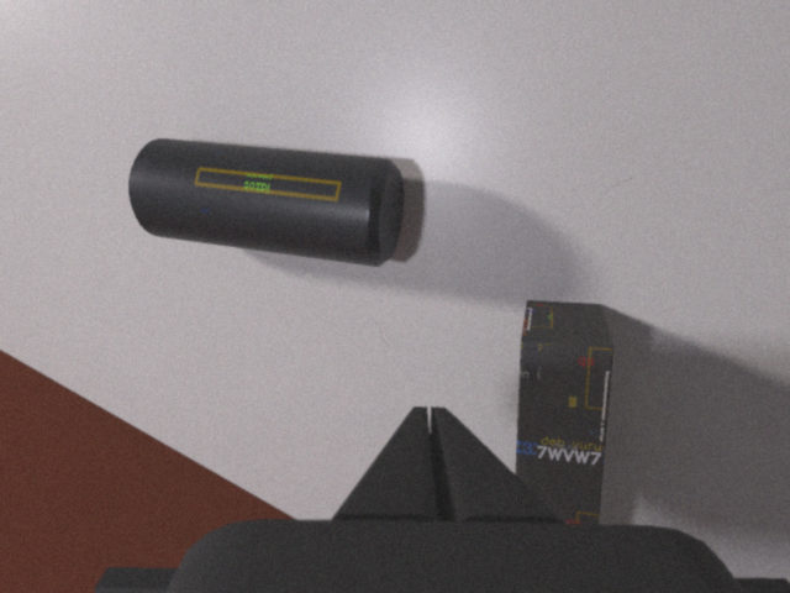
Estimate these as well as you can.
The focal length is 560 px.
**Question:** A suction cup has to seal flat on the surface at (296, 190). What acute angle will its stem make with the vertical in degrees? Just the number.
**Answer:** 21

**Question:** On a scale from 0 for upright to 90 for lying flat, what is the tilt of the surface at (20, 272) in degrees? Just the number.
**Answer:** 90

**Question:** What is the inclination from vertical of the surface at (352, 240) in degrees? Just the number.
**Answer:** 67

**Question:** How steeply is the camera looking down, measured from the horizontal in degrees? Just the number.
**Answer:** 69

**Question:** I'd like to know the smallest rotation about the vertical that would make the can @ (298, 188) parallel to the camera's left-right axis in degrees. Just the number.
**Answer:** 5

